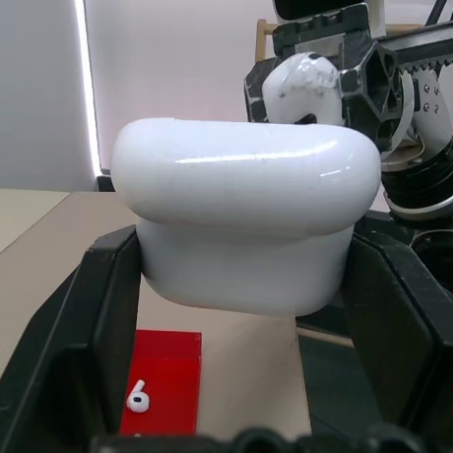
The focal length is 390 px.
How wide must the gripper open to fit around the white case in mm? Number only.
44
